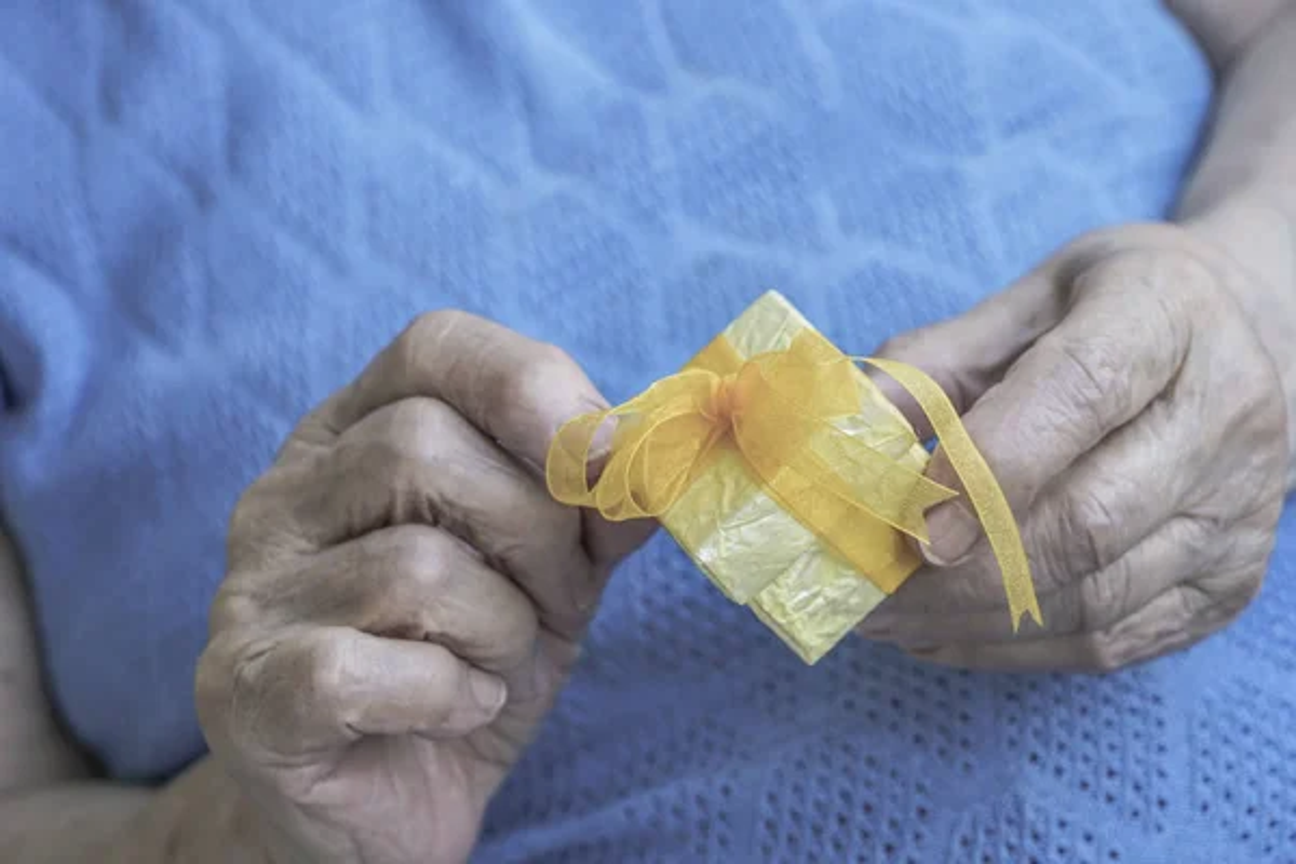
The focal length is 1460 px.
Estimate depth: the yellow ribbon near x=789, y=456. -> approx. 0.285 metres
